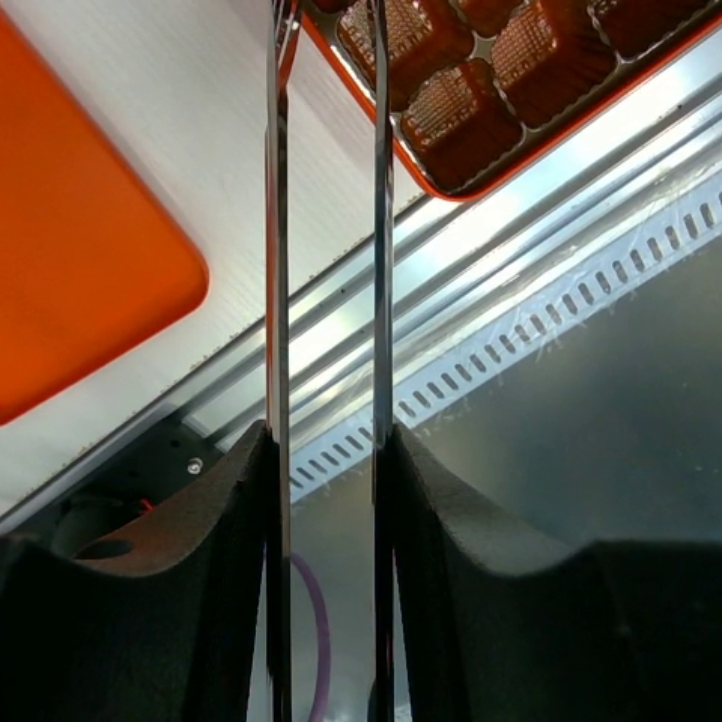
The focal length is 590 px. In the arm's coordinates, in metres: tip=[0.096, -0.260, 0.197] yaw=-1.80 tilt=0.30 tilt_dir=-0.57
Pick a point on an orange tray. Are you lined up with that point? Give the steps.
Orange tray: at (20, 259)
Spot straight below the gripper: (292, 197)
Error right in the picture ≈ -0.144 m
Error up in the picture ≈ -0.029 m
Picture right, in the arm's axes = (cos(yaw), sin(yaw)) = (cos(-1.80), sin(-1.80)) = (-0.227, -0.974)
Picture up, in the arm's axes = (-sin(yaw), cos(yaw)) = (0.974, -0.227)
Move = error right × picture right + error up × picture up = -0.144 × (-0.227, -0.974) + (-0.029) × (0.974, -0.227) = (0.004, 0.147) m
Target = tip + move = (0.096, -0.260) + (0.004, 0.147) = (0.100, -0.113) m
Distance to move = √(0.004² + 0.147²) = 0.147 m
Lined up (within 0.02 m)? 0.147 ≥ 0.02, so no
